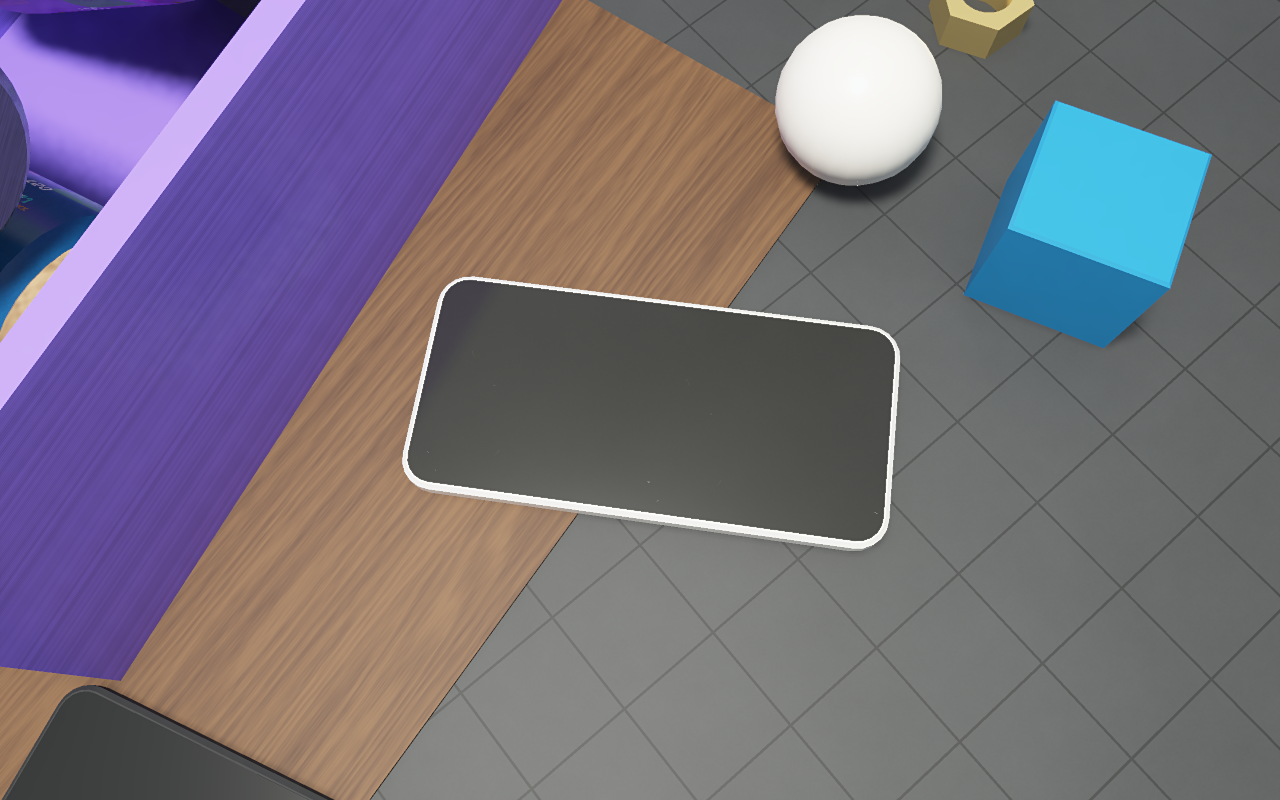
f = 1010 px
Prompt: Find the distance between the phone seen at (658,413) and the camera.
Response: Around 13.3 inches.

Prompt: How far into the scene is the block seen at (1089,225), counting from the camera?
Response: Depth: 12.3 inches.

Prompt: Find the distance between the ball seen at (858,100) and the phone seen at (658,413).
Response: Roughly 4.7 inches.

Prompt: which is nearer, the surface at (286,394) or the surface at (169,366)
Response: The surface at (169,366) is nearer the lens.

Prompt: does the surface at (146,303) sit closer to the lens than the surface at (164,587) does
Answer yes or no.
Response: Yes.

